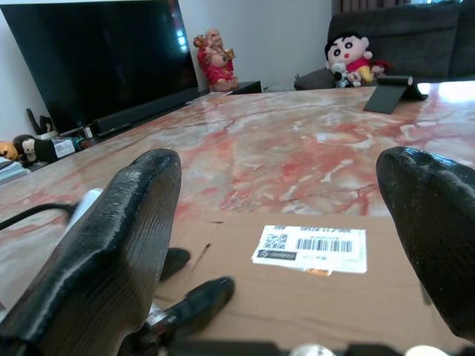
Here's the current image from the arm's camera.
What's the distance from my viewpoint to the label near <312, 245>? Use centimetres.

27.9

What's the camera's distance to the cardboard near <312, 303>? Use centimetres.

22.2

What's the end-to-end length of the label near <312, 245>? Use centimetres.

10.0

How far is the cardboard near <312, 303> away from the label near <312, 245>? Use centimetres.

6.6

